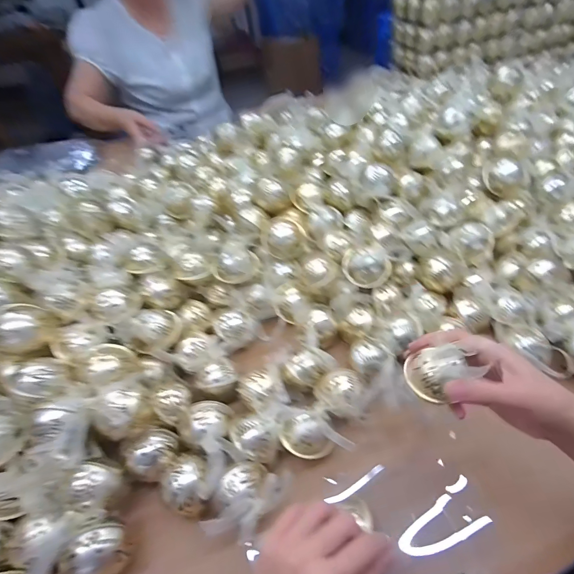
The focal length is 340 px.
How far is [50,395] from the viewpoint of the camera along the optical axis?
381 millimetres

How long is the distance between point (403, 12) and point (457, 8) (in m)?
0.144

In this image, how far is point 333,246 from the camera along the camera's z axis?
1.602ft

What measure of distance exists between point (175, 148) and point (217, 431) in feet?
2.320

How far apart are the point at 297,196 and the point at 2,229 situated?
16.26 inches

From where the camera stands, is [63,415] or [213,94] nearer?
[63,415]

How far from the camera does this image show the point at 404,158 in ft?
1.906

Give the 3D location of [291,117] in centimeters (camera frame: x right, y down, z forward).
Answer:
(2.1, -42.3, 93.6)

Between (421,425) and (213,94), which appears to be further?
(213,94)

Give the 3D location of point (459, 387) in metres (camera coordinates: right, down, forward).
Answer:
(0.143, 0.083, 0.260)

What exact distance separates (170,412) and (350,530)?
236mm

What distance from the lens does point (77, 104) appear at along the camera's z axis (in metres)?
1.087

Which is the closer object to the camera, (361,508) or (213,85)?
(361,508)

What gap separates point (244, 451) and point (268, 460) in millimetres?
27

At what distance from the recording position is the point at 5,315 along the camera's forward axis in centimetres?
39.8

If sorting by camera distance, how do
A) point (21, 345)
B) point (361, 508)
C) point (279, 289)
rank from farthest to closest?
point (279, 289) > point (21, 345) > point (361, 508)

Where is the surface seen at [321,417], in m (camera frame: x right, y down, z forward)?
(0.038, 0.140, 0.351)

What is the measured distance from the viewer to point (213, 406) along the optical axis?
0.377m

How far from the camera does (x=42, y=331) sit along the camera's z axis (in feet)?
1.351

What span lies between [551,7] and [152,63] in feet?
3.925

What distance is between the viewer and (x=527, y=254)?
0.470 metres

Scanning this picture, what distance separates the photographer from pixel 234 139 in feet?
2.265

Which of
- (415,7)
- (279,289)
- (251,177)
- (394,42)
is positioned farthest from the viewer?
(394,42)
